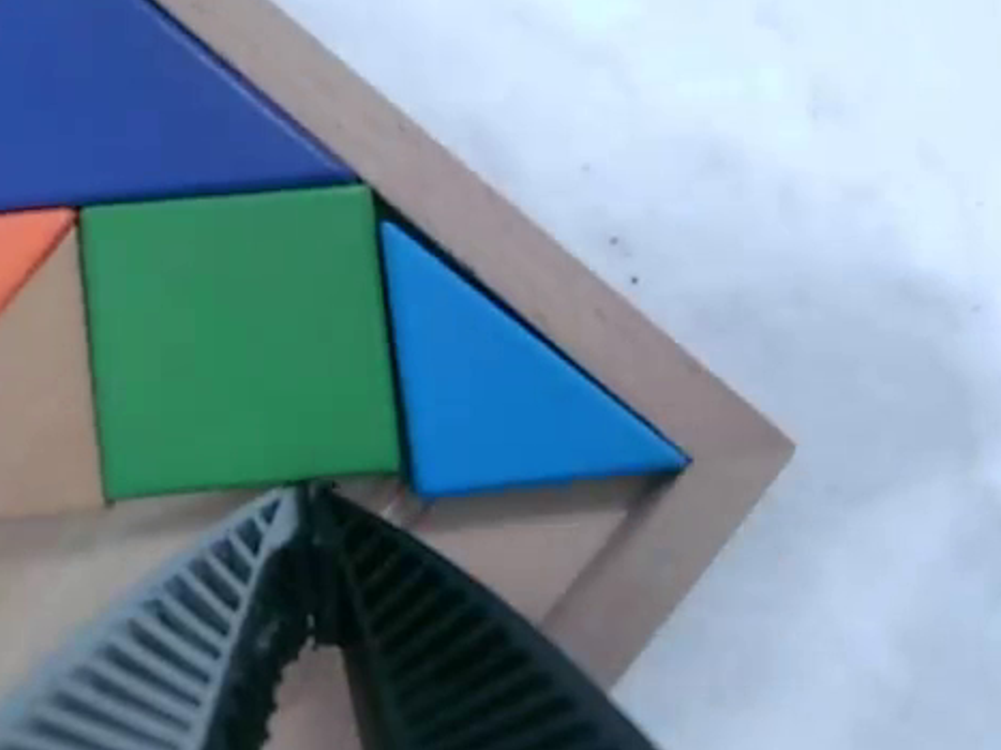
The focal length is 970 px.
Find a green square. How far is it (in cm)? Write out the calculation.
Pixel: (234, 309)
Edges: (93, 353), (385, 325)
Size in the image = sqrt((385 - 93)^2 + (353 - 325)^2) = 293 px
True size ≈ 3.5 cm
Depth = focal length * true size / size in the image = 970 * 3.5 / 293 = 11.6 cm
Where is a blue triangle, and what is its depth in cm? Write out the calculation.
Pixel: (502, 412)
Edges: (418, 492), (538, 338)
Size in the image = sqrt((538 - 418)^2 + (492 - 338)^2) = 195 px
True size ≈ 2.3 cm
Depth = focal length * true size / size in the image = 970 * 2.3 / 195 = 11.4 cm
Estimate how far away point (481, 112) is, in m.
0.129
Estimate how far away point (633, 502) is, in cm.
12.3
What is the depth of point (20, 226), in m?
0.115
